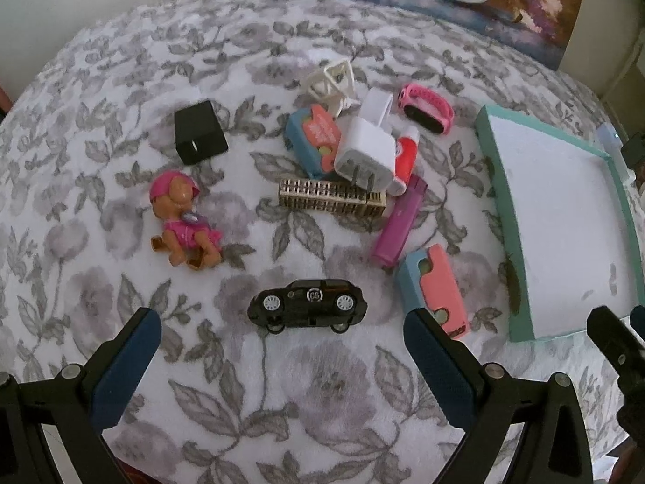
Is the claim 'the shallow teal-rimmed box seen at column 498, row 178 is not on the left side of the photo' correct? -> Yes.
Suppose another picture is butted against this photo's left edge. Is the shallow teal-rimmed box seen at column 498, row 178 nearer that shared border than the opposite edge? -> No.
